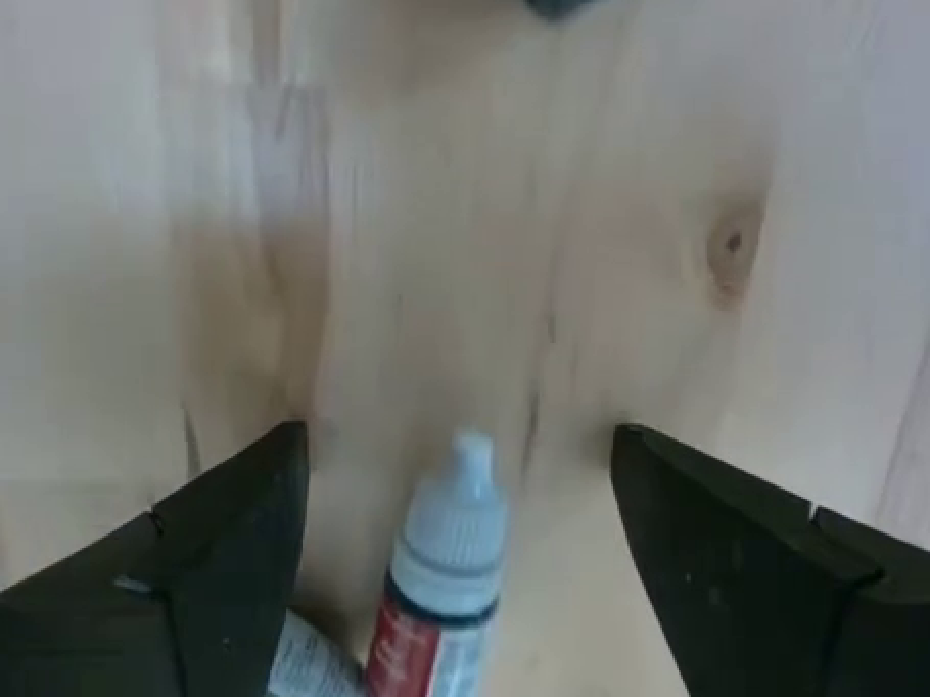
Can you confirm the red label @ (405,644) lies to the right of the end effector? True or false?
False
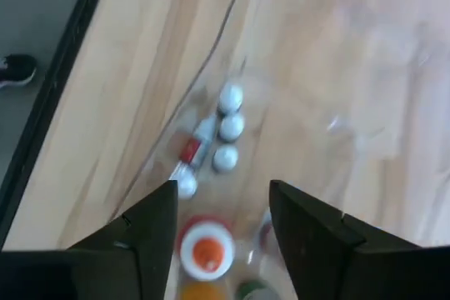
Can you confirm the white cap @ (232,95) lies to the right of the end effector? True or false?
True
